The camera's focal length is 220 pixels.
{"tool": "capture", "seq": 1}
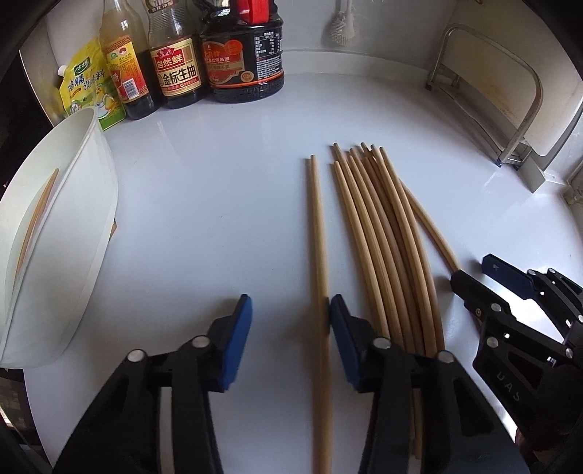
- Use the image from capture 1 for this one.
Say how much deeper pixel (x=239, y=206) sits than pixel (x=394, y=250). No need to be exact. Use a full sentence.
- Measured from the camera, pixel (x=239, y=206) sits behind pixel (x=394, y=250) by 2 cm.
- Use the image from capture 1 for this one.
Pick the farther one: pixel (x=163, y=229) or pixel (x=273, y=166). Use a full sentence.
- Given pixel (x=163, y=229) and pixel (x=273, y=166), the farther one from the lens is pixel (x=273, y=166).
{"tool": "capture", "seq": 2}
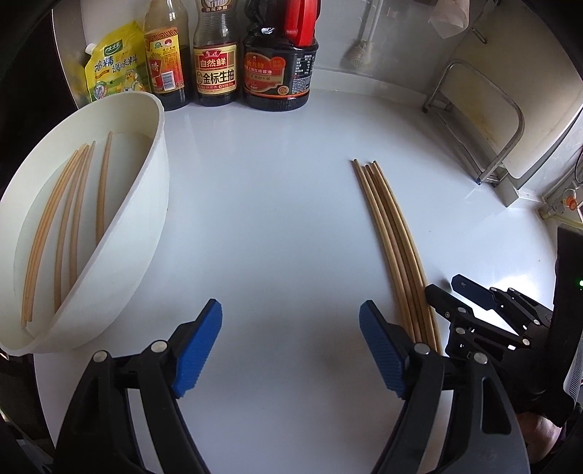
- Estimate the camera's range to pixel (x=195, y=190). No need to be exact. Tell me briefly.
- Along the camera's viewing axis, pixel (x=195, y=190) is 20 cm out.
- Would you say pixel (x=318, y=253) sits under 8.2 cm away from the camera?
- no
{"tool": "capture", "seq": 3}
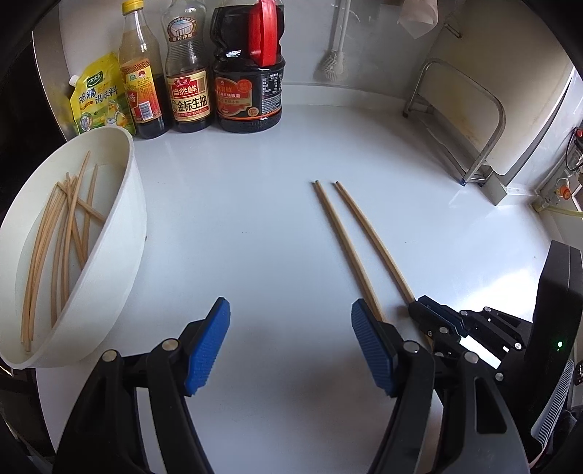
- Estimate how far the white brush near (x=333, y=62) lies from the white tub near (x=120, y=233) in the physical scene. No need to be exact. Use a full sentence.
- The white brush near (x=333, y=62) lies at a distance from the white tub near (x=120, y=233) of about 39 cm.
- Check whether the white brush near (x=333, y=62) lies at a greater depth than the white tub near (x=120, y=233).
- yes
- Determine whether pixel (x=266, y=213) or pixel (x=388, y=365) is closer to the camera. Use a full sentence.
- Looking at pixel (x=266, y=213) and pixel (x=388, y=365), the camera sits closer to pixel (x=388, y=365).
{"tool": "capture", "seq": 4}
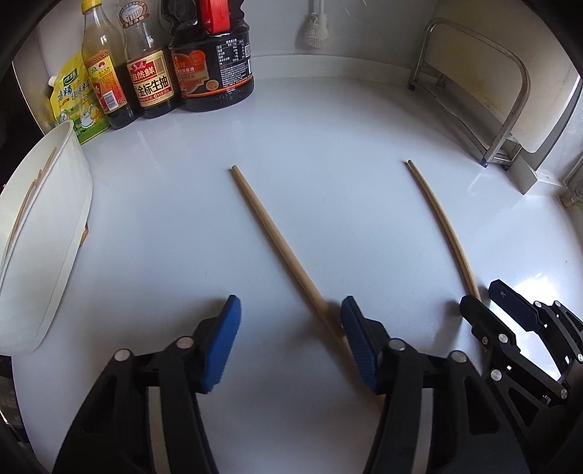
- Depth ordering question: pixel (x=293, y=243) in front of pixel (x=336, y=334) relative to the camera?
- no
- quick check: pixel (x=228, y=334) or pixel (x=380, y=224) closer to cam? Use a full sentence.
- For pixel (x=228, y=334) versus pixel (x=380, y=224), closer to the camera is pixel (x=228, y=334).
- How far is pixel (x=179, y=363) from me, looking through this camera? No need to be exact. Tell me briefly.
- The camera sees pixel (x=179, y=363) at a depth of 6 cm.
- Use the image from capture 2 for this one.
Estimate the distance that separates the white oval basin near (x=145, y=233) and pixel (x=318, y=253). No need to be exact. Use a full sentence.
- The 3D distance between the white oval basin near (x=145, y=233) and pixel (x=318, y=253) comes to 14 cm.
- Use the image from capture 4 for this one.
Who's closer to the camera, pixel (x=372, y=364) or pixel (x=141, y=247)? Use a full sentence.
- Between pixel (x=372, y=364) and pixel (x=141, y=247), the one that comes first in depth is pixel (x=372, y=364).
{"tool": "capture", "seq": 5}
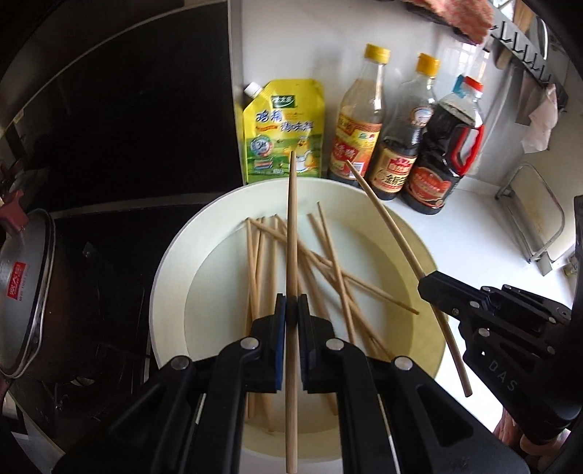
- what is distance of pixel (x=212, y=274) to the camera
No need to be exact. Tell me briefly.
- Pixel (x=212, y=274) appears at a camera distance of 25 cm.
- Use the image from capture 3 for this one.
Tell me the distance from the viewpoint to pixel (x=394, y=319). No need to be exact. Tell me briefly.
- The z-distance from the camera to pixel (x=394, y=319) is 18 cm.
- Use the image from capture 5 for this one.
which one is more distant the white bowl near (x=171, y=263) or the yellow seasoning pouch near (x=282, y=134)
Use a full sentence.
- Of the white bowl near (x=171, y=263) and the yellow seasoning pouch near (x=282, y=134), the one sitting further away is the yellow seasoning pouch.
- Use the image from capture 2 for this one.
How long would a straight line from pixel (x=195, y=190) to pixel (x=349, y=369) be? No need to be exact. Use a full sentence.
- A straight line from pixel (x=195, y=190) to pixel (x=349, y=369) would be 21 cm long.
